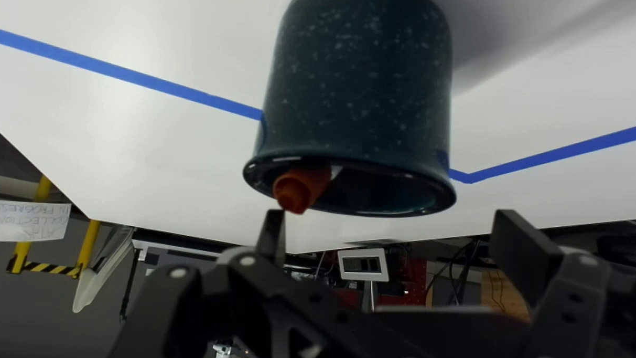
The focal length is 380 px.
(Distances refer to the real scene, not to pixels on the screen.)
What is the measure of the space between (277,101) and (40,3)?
0.18 meters

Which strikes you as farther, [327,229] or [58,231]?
[58,231]

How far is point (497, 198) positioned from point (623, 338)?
1.278 ft

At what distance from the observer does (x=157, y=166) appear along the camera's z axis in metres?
0.56

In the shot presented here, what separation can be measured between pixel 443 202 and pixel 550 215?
0.42 m

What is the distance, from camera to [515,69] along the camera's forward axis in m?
0.23

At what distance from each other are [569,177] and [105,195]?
863 millimetres

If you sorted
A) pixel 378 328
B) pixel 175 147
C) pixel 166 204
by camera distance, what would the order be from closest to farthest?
pixel 378 328 → pixel 175 147 → pixel 166 204

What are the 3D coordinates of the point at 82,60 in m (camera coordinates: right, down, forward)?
(-0.182, -0.092, 0.296)

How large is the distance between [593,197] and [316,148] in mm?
413

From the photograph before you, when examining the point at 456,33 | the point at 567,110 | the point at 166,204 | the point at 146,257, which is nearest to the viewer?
the point at 456,33

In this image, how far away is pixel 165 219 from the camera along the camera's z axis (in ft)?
3.71

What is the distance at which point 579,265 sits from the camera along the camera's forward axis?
11.2cm

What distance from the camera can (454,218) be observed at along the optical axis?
0.61 m

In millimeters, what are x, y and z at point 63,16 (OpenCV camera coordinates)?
(-163, -104, 244)

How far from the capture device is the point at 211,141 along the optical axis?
433mm

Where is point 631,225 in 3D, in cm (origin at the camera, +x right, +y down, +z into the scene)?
(91.7, 13.7, 113.4)

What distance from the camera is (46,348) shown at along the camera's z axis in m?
4.47

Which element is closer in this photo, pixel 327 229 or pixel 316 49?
pixel 316 49

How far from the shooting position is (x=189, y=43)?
10.06 inches

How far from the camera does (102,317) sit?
4.62 m

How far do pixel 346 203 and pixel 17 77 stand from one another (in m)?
0.32

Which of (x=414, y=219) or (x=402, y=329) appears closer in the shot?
(x=402, y=329)
